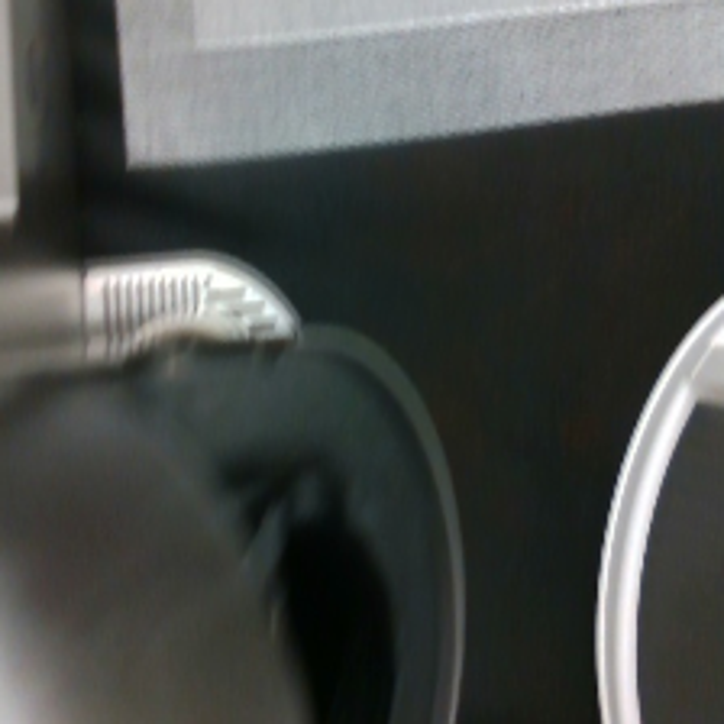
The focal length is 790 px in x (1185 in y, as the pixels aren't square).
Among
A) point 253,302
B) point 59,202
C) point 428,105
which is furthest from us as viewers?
point 428,105

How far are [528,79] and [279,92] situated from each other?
0.148m

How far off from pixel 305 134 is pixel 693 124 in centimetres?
23.7

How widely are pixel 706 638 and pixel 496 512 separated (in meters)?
0.141

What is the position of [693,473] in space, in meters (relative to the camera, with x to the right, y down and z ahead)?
(0.194, 0.045, 0.486)

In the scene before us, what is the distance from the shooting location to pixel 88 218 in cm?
43.1

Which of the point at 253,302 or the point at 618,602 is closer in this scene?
the point at 253,302

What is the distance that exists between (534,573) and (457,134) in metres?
0.182

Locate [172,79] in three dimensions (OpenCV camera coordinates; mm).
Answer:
(-111, -105, 443)

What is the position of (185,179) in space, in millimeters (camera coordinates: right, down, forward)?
(-105, -68, 444)

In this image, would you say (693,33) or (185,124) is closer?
(185,124)

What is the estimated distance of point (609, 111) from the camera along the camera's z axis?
482 mm

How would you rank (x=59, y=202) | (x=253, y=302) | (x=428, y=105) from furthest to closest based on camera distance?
(x=428, y=105)
(x=253, y=302)
(x=59, y=202)

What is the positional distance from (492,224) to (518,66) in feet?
0.211

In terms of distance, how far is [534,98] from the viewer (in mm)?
476

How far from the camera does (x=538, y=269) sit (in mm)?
478

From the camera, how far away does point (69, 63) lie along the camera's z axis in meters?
0.417

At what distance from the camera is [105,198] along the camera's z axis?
1.429 feet

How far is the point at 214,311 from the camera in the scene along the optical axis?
42.3 centimetres

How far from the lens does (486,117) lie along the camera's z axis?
1.547ft

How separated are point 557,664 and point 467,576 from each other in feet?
0.219

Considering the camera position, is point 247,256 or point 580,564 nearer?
point 247,256

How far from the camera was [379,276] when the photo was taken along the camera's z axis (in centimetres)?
46.4
